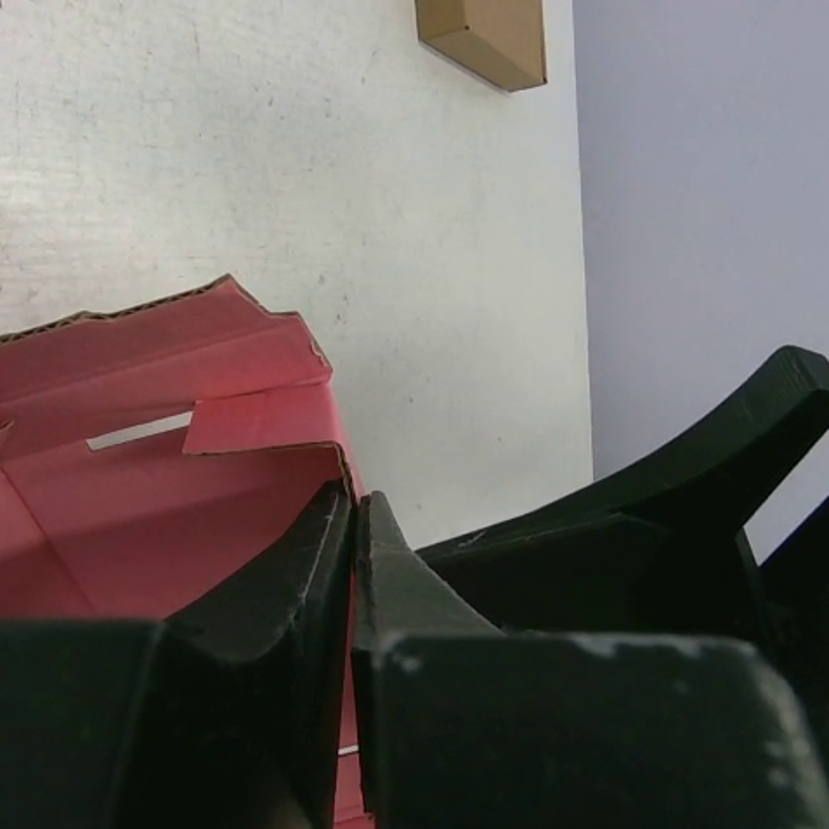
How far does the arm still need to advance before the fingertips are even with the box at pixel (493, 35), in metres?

0.298

